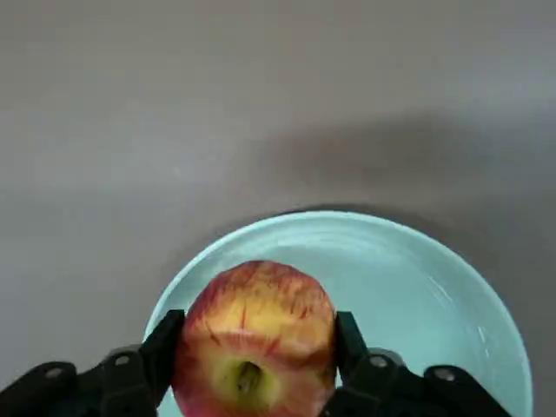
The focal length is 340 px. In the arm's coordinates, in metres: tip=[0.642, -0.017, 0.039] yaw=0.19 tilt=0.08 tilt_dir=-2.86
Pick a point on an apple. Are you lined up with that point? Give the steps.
Apple: at (254, 340)
Going straight down, the gripper lands at: (261, 322)
Error right in the picture: about 0.004 m
Error up in the picture: about 0.014 m (measured in the arm's xy plane; from this camera angle, the point appears below the landing spot)
Picture right, in the arm's axes = (cos(yaw), sin(yaw)) = (cos(0.19), sin(0.19)) = (0.982, 0.189)
Picture up, in the arm's axes = (-sin(yaw), cos(yaw)) = (-0.189, 0.982)
Move = error right * picture right + error up * picture up = 0.004 * (0.982, 0.189) + 0.014 * (-0.189, 0.982) = (0.001, 0.015) m
Target = tip + move = (0.642, -0.017) + (0.001, 0.015) = (0.643, -0.002) m
Distance to move = sqrt(0.001^2 + 0.015^2) = 0.015 m
Lined up (within 0.02 m)? 0.015 < 0.02, so yes
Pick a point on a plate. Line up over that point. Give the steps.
Plate: at (416, 294)
Going straight down, the gripper lands at: (261, 322)
Error right in the picture: about 0.077 m
Error up in the picture: about 0.005 m
Picture right, in the arm's axes = (cos(yaw), sin(yaw)) = (cos(0.19), sin(0.19)) = (0.982, 0.189)
Picture up, in the arm's axes = (-sin(yaw), cos(yaw)) = (-0.189, 0.982)
Move = error right * picture right + error up * picture up = 0.077 * (0.982, 0.189) + 0.005 * (-0.189, 0.982) = (0.075, 0.019) m
Target = tip + move = (0.642, -0.017) + (0.075, 0.019) = (0.717, 0.002) m
Distance to move = sqrt(0.075^2 + 0.019^2) = 0.077 m
Lined up before moving (within 0.02 m)? 0.077 >= 0.02, so no
